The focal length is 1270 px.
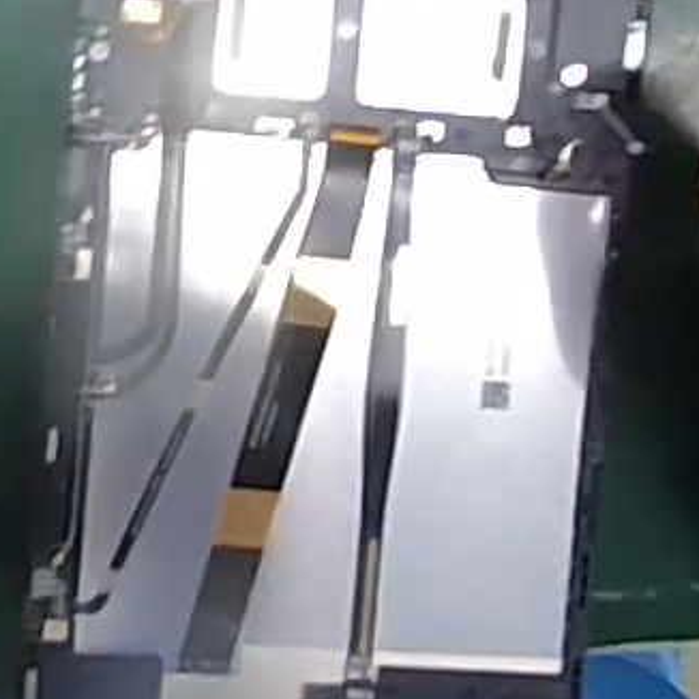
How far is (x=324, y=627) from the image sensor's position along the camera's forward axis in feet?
1.143

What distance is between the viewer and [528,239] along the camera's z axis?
0.345 metres

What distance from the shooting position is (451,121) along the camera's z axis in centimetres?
33.7

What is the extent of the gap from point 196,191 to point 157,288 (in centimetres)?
2.7

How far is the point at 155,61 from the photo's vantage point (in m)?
0.321

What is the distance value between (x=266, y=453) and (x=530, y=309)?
8.2 centimetres

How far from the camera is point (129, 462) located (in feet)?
1.098

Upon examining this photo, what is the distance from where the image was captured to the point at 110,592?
338 mm

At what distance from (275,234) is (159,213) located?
0.102 ft

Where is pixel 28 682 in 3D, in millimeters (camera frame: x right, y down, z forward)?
(-84, 87, 338)

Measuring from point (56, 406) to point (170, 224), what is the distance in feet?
0.183

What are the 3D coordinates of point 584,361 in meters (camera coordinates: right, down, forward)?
(0.064, 0.003, 0.350)

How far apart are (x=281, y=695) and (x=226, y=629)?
2.3 centimetres

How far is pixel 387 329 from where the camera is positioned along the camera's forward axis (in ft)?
1.111

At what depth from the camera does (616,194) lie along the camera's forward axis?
0.347 metres

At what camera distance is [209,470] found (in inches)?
13.34

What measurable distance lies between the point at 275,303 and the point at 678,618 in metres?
0.158

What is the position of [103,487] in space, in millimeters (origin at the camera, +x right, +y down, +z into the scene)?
(-64, 36, 334)
